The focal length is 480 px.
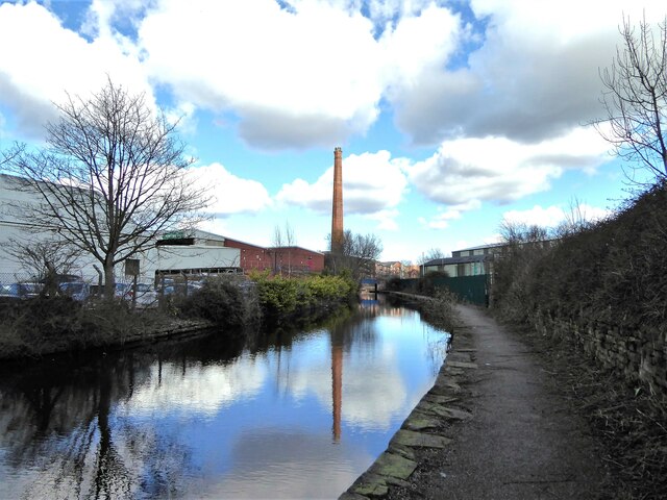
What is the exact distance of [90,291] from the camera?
14.7 m

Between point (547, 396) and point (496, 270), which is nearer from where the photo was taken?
point (547, 396)

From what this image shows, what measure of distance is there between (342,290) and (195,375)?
104ft

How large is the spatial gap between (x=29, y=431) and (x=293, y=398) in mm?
4249

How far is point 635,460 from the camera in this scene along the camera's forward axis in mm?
4312

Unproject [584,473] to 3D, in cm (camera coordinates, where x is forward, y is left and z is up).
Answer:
(438, -229, -205)

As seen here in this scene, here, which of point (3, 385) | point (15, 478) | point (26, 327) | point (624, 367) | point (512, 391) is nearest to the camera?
point (15, 478)

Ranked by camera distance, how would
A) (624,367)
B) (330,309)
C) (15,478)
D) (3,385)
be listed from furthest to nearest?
(330,309), (3,385), (624,367), (15,478)

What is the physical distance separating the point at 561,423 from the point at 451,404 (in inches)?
62.5

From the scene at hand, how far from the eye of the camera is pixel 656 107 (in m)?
7.79

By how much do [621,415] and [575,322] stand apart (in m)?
4.82

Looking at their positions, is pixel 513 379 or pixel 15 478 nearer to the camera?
pixel 15 478

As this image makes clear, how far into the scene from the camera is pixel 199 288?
70.2 feet

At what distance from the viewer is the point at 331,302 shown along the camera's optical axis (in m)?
38.3

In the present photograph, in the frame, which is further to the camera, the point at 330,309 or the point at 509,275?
the point at 330,309

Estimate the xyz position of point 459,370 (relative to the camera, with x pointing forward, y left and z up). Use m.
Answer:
(9.53, -2.50, -2.40)

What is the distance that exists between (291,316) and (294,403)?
64.3 feet

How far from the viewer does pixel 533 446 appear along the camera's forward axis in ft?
16.8

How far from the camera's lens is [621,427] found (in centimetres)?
509

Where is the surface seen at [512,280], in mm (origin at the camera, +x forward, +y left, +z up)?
(21609, -8066, -1387)

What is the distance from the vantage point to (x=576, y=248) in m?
11.7

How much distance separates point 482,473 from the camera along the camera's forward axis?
14.8ft

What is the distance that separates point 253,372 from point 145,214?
10029 millimetres
